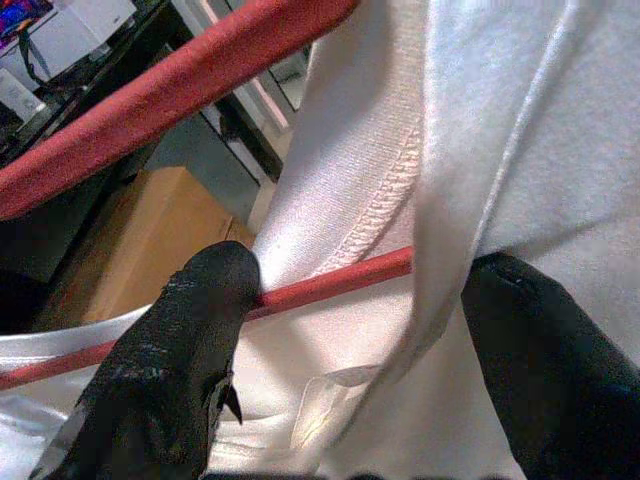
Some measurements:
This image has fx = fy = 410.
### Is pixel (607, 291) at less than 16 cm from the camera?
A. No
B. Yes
B. Yes

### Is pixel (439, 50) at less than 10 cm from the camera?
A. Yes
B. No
A. Yes

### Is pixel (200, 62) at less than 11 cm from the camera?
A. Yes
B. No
A. Yes

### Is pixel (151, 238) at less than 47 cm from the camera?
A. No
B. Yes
A. No

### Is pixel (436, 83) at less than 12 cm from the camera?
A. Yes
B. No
A. Yes

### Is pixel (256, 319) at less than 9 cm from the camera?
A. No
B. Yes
A. No

